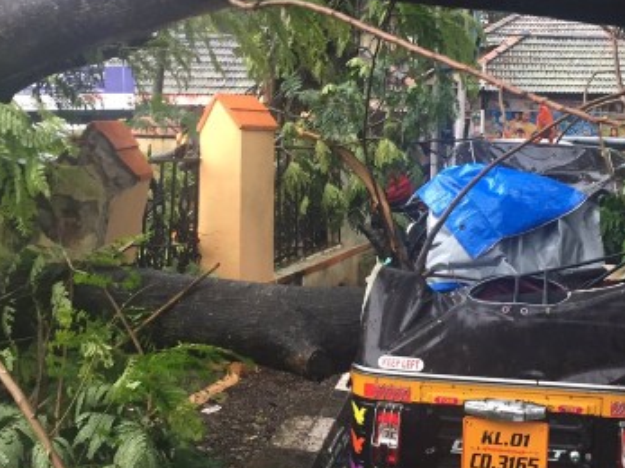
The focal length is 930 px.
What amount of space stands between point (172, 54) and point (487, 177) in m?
1.85

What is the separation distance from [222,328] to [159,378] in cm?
73

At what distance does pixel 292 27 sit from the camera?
4.32 m

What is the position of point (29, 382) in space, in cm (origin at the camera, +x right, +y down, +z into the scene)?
(-115, 61, 390)

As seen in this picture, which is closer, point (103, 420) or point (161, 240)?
point (103, 420)

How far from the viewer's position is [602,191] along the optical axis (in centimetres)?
560

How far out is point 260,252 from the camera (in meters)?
8.11

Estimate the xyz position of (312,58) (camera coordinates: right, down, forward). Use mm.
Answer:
(2, -903, 4778)

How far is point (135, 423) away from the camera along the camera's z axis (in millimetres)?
3481

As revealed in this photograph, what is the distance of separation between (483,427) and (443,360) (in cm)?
34

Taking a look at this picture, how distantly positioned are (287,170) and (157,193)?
271 cm

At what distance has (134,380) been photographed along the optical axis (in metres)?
3.33

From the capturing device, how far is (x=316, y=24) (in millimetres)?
4373

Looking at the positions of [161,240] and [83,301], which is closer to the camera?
[83,301]

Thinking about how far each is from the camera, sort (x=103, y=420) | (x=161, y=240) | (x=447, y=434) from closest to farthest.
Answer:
1. (x=103, y=420)
2. (x=447, y=434)
3. (x=161, y=240)

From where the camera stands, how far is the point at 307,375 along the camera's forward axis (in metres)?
4.02

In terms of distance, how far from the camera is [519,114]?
14944 millimetres

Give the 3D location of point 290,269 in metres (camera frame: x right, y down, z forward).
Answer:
(-0.21, 0.35, 9.32)

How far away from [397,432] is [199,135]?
4.78 m

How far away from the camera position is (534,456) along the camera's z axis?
13.1 ft

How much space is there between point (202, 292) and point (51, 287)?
0.66 meters

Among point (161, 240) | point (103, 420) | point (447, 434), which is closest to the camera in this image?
point (103, 420)

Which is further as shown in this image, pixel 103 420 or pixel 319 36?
pixel 319 36
